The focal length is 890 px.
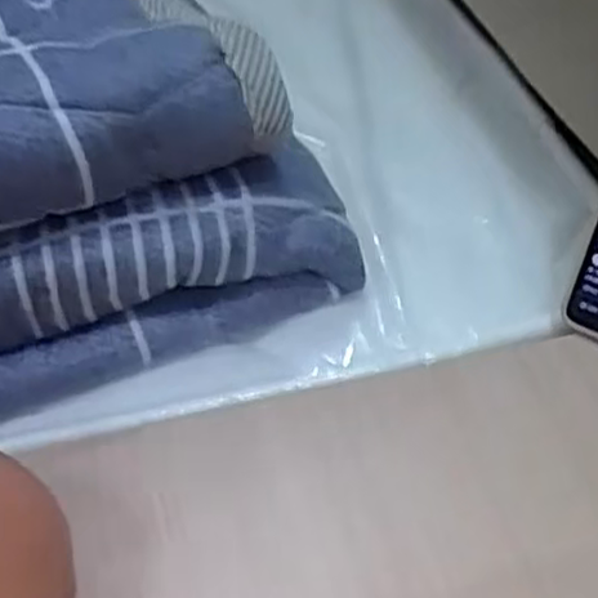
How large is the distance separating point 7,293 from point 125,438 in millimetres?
78

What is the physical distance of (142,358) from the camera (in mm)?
414

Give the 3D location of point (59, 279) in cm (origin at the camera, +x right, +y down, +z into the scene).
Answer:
(-9.9, -0.7, 38.4)

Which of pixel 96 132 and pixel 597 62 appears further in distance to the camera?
pixel 597 62

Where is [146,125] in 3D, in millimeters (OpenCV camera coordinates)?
(-59, -67, 367)

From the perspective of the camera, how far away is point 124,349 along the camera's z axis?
0.412 m

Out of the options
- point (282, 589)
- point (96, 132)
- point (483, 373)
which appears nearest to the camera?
point (282, 589)

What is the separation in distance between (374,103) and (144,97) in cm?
19.9

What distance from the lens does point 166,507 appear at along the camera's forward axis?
1.161 ft

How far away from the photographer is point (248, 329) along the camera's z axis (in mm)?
427

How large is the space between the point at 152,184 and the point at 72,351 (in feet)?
0.269

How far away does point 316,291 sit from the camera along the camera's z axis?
1.414ft

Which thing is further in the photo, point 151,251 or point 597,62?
point 597,62

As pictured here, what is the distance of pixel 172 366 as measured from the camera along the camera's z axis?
16.48 inches

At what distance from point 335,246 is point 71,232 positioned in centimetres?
11.8

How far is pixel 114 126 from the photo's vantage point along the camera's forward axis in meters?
0.359

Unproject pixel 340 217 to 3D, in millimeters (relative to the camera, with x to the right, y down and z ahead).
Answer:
(20, -37, 427)

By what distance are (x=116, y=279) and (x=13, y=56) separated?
94mm

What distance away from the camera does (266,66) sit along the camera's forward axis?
0.378m

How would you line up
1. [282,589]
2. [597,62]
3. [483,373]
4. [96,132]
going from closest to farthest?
1. [282,589]
2. [96,132]
3. [483,373]
4. [597,62]

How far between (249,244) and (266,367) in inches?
2.50

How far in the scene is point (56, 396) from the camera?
410 mm

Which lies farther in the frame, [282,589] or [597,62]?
[597,62]
